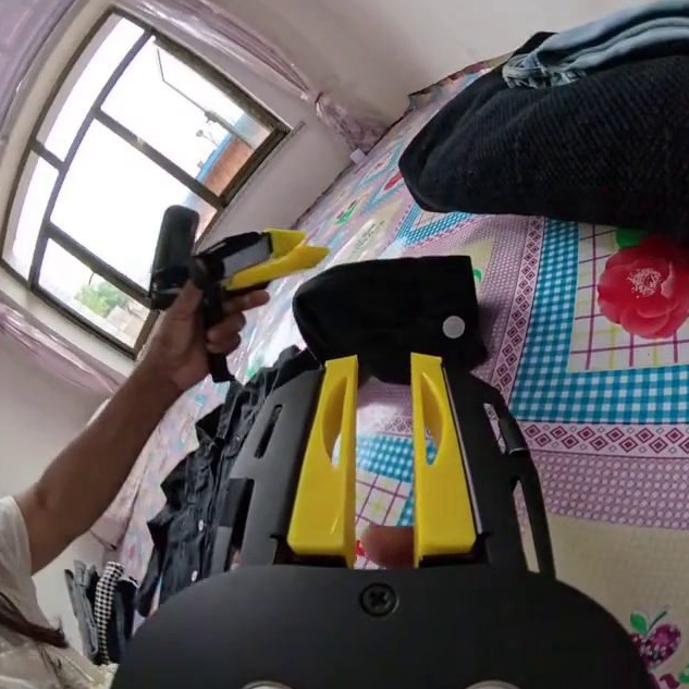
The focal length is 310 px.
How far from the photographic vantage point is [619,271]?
173mm

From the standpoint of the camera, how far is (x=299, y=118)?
4.720ft

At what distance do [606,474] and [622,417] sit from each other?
0.120ft

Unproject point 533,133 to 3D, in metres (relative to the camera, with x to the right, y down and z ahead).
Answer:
(0.107, -0.130, 0.135)

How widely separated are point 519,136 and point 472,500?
0.205m

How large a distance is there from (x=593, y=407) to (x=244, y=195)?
1959 millimetres

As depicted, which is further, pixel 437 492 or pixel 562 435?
pixel 562 435

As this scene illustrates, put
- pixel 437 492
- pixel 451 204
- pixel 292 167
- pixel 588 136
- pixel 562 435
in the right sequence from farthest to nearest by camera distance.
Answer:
pixel 292 167 > pixel 451 204 > pixel 562 435 > pixel 588 136 > pixel 437 492

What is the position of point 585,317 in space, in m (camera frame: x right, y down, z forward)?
(0.179, -0.024, 0.183)

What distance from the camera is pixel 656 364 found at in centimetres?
12.5

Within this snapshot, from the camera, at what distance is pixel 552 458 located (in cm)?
15.4

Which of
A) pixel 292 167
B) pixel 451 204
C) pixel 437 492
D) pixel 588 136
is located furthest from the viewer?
pixel 292 167

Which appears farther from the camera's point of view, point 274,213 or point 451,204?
point 274,213

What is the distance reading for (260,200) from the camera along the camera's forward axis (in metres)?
1.727

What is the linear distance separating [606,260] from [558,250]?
0.169ft

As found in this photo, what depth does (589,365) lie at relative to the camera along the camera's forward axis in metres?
0.165

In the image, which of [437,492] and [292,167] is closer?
[437,492]

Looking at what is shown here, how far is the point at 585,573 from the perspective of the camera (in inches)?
3.96

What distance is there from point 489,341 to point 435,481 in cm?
20.9

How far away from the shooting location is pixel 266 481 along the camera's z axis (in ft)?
0.238

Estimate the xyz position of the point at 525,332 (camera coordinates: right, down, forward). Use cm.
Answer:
(14.7, -1.2, 22.2)

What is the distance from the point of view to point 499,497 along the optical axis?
60 mm
